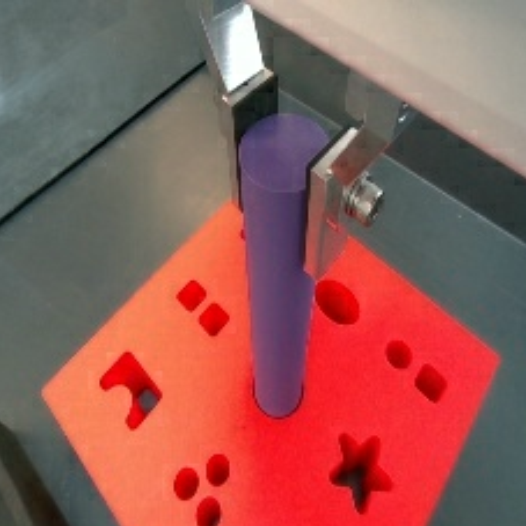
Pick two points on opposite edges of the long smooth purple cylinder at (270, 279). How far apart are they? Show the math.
Physical size ≈ 14.1 cm
Opposite edges: (260, 405), (285, 114)
Size in pixels = √((285 − 260)² + (405 − 114)²) = 292 px
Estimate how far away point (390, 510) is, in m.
0.211
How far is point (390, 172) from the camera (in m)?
0.405
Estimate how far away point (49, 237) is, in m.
0.372
